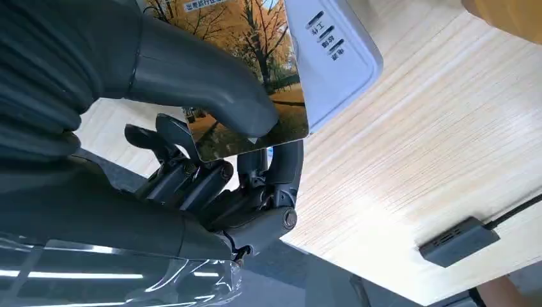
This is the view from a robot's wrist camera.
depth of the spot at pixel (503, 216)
28.4 cm
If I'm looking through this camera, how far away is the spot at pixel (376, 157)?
20.9 cm
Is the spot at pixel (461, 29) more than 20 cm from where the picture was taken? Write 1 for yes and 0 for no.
0
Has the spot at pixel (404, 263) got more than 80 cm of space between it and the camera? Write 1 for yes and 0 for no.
0
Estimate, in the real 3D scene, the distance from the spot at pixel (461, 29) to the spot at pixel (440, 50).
1.4 cm
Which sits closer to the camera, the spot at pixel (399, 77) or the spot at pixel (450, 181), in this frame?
the spot at pixel (399, 77)
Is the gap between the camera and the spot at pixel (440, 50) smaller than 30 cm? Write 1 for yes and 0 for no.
1
